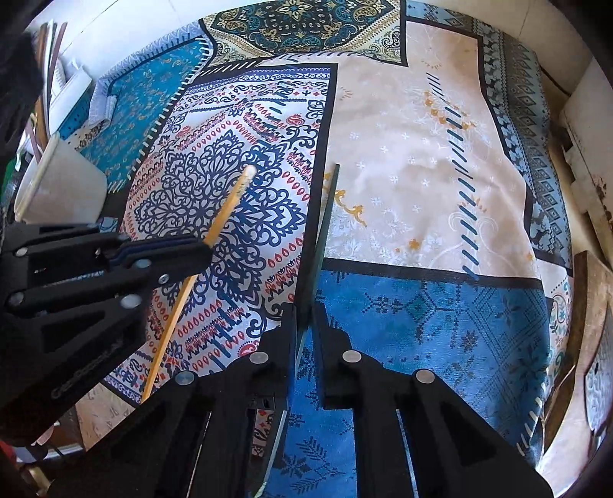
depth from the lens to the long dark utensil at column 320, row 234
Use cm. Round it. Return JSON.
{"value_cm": 14}
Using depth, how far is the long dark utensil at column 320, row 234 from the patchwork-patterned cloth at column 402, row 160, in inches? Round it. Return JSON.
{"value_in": 3}
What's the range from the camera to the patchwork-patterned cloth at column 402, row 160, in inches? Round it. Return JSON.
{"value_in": 6}
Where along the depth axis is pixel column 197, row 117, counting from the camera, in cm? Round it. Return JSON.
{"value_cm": 18}
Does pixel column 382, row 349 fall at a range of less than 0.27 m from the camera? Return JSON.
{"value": true}
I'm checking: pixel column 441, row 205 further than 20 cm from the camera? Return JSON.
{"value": false}
